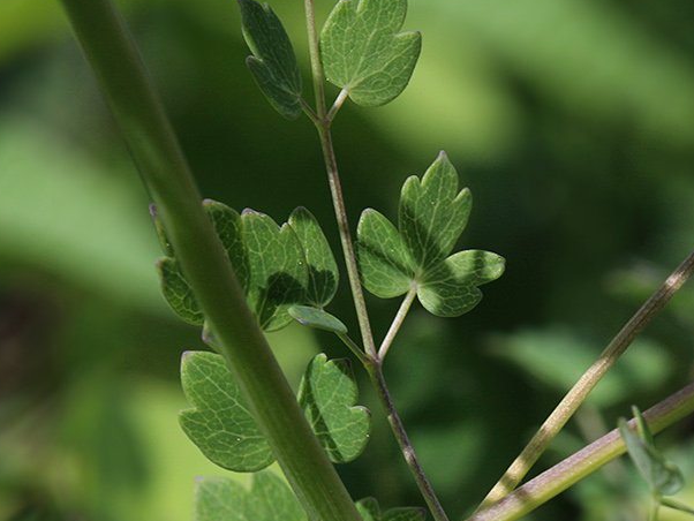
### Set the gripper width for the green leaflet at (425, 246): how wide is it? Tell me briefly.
To grasp the green leaflet at (425, 246), the gripper must open about 1.8cm.

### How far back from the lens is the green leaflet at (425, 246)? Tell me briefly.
The estimated depth of the green leaflet at (425, 246) from the camera is 23.0cm.

